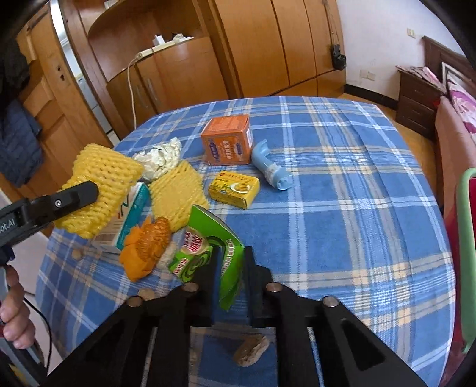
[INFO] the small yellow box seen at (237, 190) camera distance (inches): 6
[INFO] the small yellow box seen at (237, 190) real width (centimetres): 3
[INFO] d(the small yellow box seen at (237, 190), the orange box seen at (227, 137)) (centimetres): 6
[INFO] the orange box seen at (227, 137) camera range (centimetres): 18
